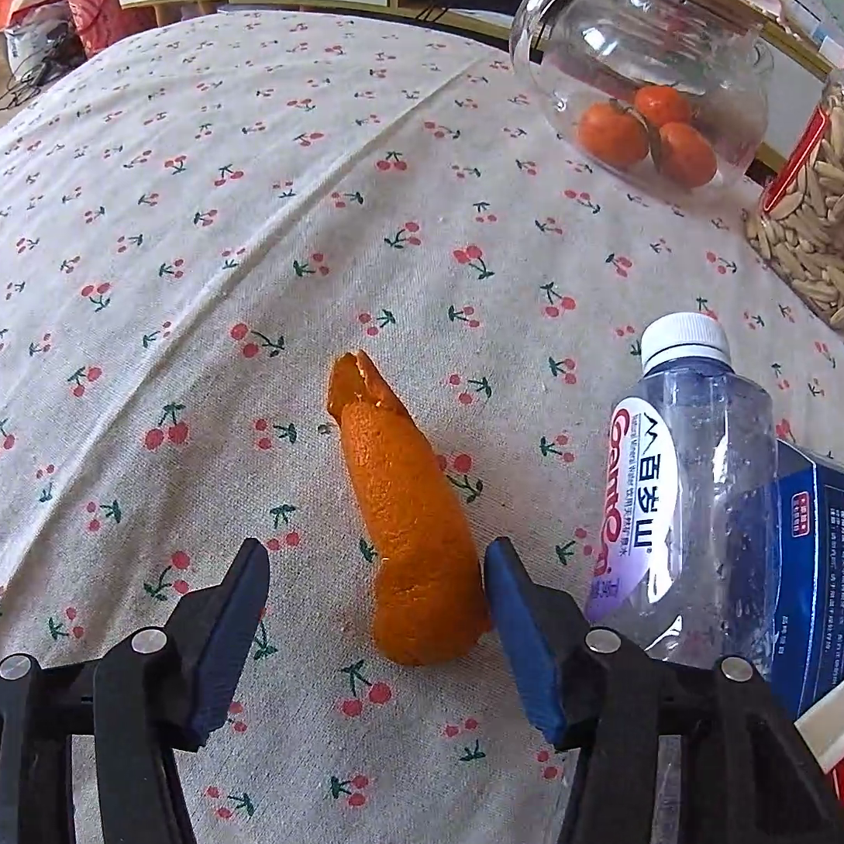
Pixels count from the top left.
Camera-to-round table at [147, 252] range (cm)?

17.5 centimeters

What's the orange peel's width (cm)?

2.5 centimeters

